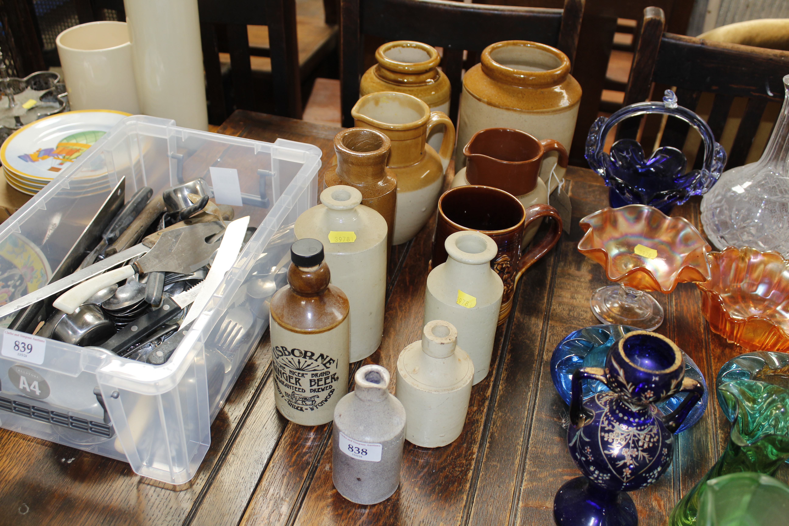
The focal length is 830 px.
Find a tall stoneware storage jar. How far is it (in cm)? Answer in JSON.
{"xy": [521, 99], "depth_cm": 113.4}
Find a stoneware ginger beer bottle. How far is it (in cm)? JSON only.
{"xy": [308, 338], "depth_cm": 81.0}
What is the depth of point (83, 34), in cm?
130.8
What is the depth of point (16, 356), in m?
0.781
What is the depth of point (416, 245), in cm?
115.4
